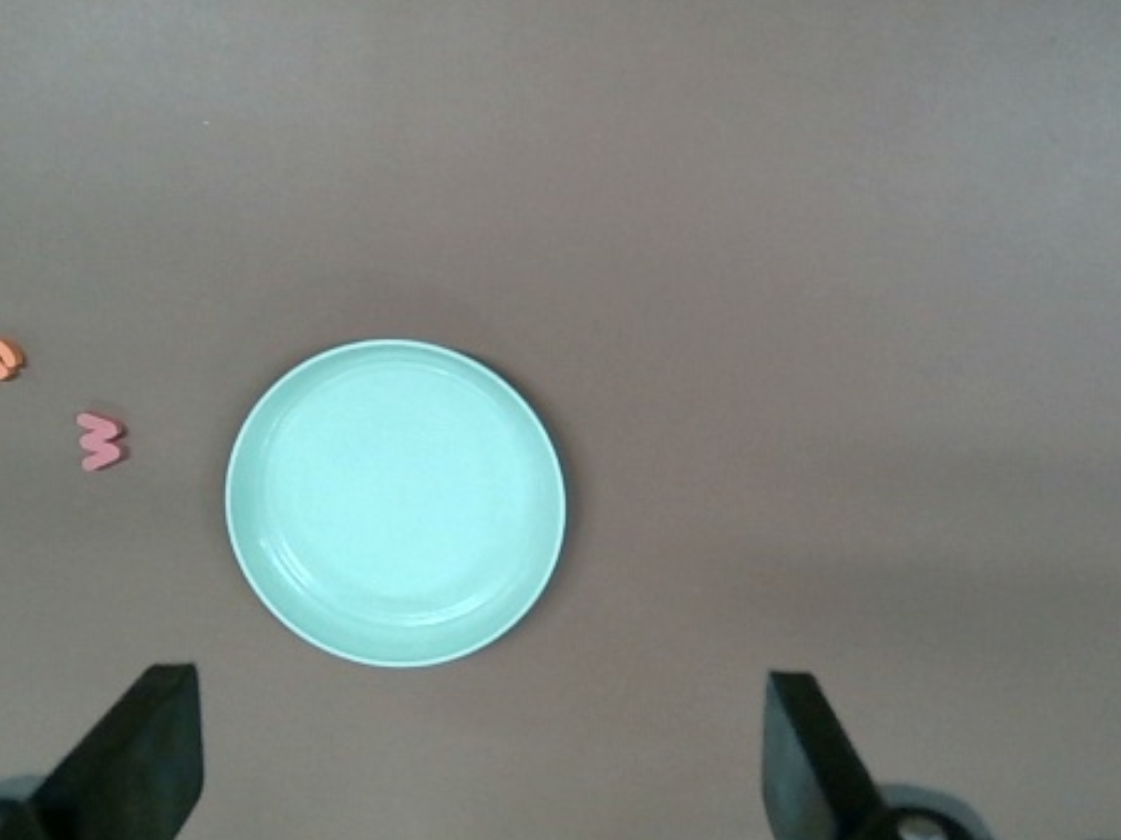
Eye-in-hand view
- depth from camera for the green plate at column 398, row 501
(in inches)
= 22.8
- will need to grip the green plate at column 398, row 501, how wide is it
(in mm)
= 200
